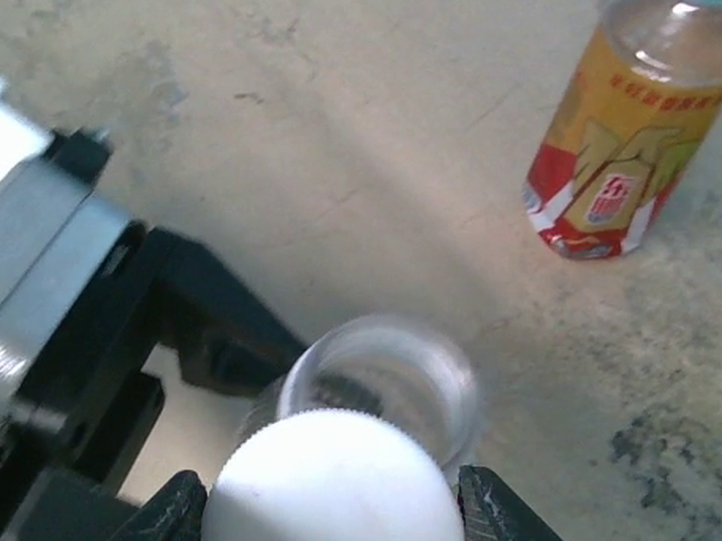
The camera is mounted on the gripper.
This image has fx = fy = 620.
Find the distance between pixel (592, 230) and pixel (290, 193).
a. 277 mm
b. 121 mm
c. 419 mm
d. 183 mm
d
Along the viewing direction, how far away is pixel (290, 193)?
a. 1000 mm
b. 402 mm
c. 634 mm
b
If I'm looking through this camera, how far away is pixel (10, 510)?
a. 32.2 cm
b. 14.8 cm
b
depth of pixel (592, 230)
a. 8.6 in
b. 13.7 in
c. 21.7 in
b
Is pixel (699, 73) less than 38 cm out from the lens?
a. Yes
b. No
a
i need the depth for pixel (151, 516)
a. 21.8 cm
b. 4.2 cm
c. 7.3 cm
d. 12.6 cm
c
